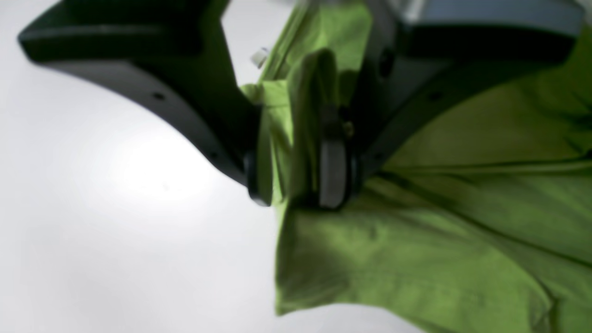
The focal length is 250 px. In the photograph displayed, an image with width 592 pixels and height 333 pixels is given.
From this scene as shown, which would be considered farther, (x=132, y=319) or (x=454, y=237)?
(x=132, y=319)

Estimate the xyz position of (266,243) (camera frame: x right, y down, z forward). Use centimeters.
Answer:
(-1.9, 4.9, 16.0)

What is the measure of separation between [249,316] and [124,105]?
0.565 feet

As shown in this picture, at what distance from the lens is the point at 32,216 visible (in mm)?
192

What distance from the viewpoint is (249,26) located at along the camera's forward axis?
0.174 metres

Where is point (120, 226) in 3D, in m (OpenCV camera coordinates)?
(-0.124, 0.042, 0.178)

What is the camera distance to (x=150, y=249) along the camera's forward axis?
173 mm

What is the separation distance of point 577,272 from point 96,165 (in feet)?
0.987

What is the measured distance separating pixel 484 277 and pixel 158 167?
20.5 centimetres

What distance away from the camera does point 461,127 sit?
0.132 meters

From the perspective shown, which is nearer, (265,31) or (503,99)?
(503,99)

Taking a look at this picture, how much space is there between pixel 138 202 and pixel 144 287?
0.058 m

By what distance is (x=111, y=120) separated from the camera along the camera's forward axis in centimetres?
18.5

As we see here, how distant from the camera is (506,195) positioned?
12.8cm

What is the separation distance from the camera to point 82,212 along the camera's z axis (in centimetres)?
18.4

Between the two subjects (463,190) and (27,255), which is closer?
(463,190)

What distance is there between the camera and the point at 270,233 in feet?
0.523

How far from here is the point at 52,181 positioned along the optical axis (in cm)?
19.0

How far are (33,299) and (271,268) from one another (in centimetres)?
19.6

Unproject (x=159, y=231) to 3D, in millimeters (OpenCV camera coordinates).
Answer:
(-94, 45, 173)

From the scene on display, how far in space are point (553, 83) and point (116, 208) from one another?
27.9 cm
